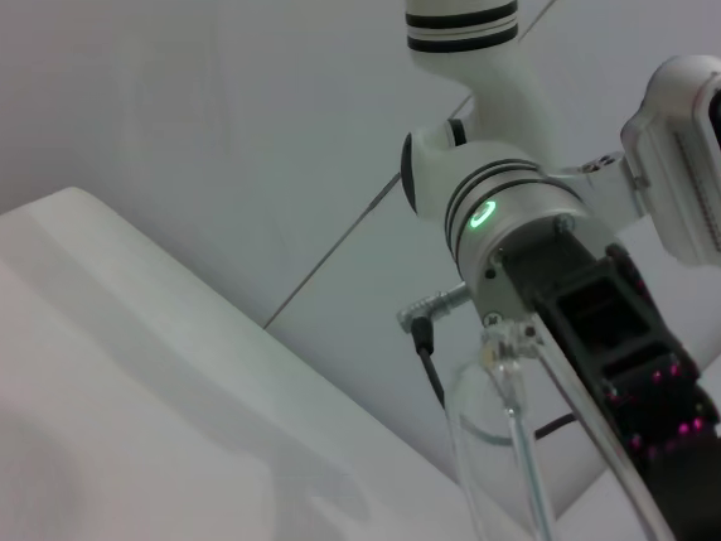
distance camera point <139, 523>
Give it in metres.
About 0.357 m.
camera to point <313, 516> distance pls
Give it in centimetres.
49.9 cm, roughly.
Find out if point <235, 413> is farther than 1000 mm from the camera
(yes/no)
no
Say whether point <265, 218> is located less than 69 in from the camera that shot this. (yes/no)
yes
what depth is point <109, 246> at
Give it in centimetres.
Estimated at 62.0 cm.
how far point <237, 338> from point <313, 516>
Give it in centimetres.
The distance is about 21.3 cm.
